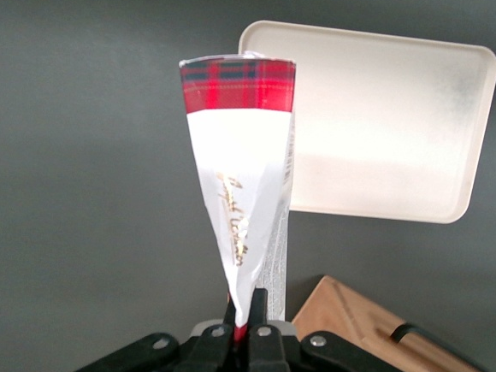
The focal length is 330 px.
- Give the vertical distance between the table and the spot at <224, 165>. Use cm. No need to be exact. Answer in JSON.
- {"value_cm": 39}
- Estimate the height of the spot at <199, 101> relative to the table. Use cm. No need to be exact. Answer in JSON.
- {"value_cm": 38}
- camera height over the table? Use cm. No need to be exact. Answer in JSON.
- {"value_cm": 51}
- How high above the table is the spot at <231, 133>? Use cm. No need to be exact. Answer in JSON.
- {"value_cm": 39}
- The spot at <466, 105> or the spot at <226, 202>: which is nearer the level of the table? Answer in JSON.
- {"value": "spot at <466, 105>"}
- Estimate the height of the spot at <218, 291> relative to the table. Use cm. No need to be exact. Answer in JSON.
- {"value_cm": 0}
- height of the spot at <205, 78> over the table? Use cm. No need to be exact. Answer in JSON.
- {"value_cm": 38}
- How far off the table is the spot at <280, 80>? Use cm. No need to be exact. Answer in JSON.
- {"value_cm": 39}
